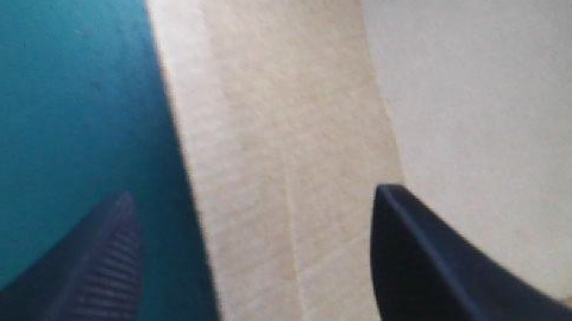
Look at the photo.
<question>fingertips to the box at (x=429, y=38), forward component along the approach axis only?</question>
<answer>16.9 cm</answer>
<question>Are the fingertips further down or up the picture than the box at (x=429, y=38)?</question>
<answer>Down</answer>
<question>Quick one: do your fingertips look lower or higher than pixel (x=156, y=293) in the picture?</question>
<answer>Higher</answer>
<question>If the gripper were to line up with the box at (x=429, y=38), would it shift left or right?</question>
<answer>Right</answer>
